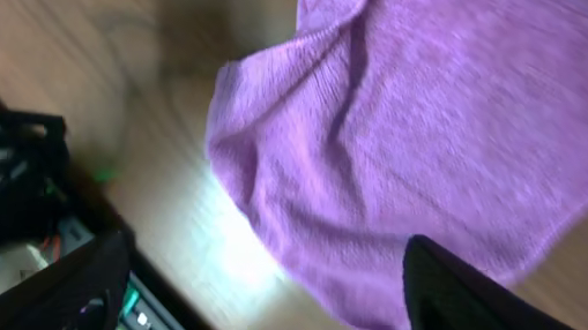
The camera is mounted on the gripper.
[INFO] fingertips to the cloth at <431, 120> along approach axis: 171 mm
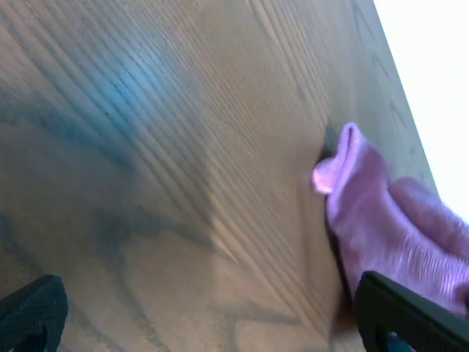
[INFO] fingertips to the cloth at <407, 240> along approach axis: 133 mm
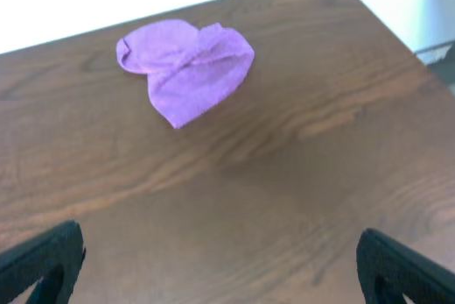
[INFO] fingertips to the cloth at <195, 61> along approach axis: 412 mm
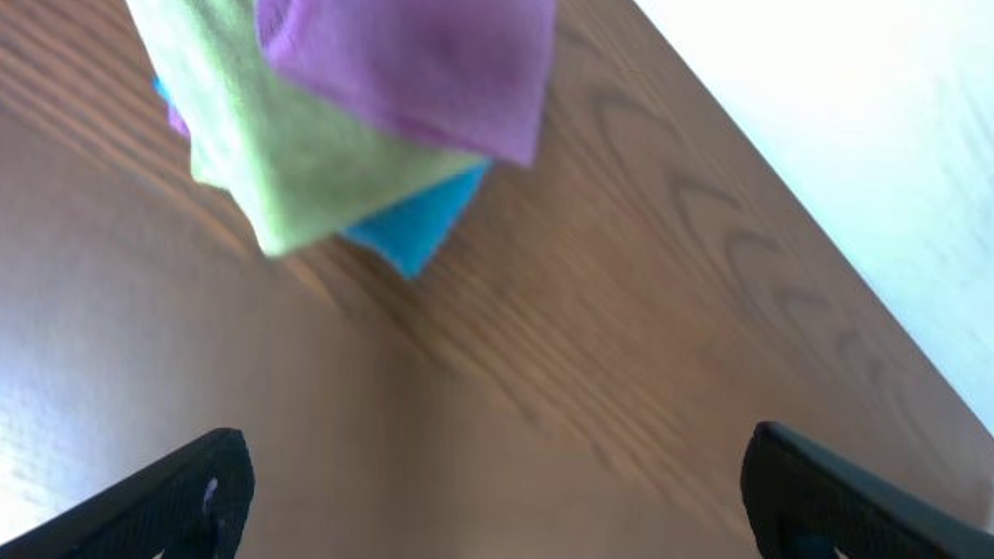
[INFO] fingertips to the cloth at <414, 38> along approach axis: 200 mm
